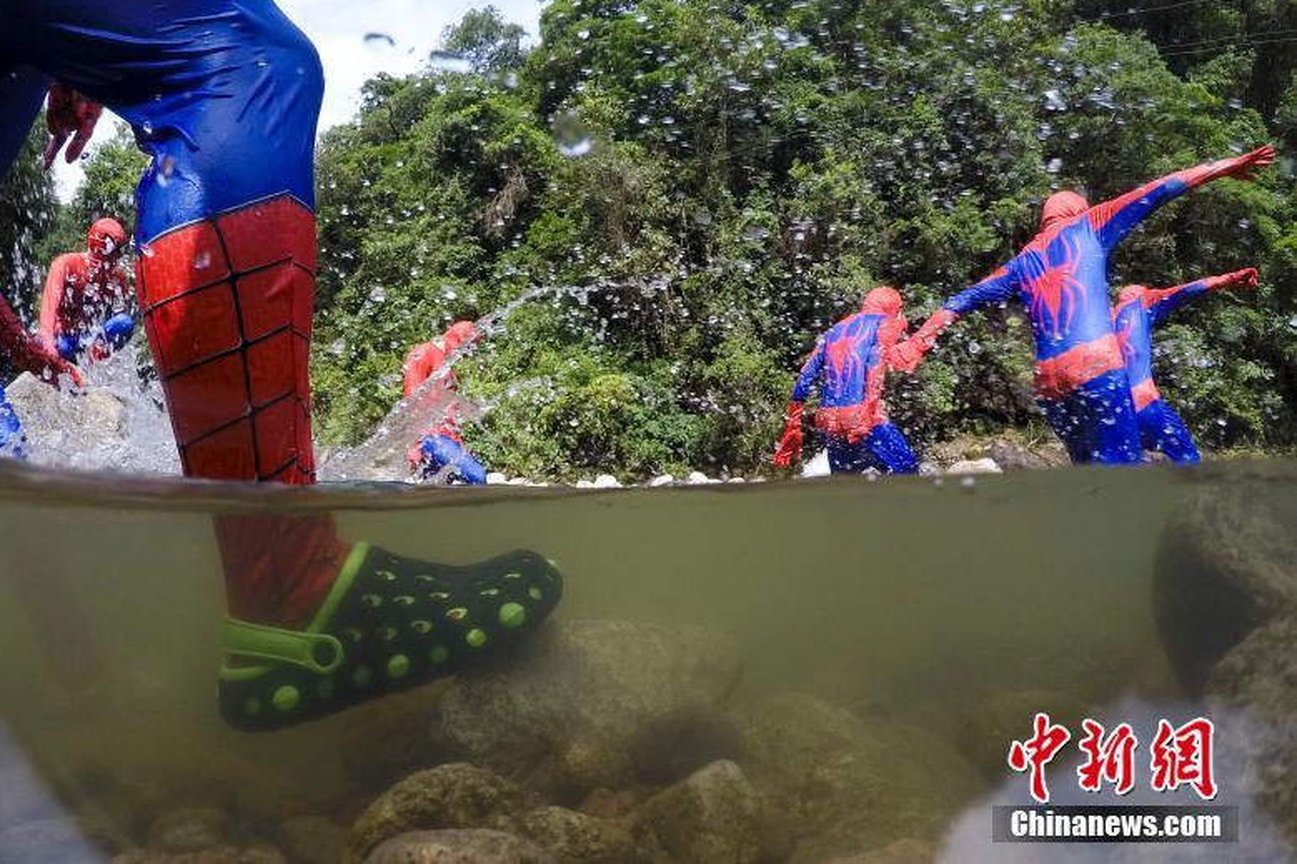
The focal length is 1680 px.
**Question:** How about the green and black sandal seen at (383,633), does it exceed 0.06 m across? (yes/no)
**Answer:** Yes.

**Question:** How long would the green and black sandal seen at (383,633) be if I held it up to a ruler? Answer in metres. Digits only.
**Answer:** 0.30

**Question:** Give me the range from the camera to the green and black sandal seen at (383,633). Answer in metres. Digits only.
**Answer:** 1.41

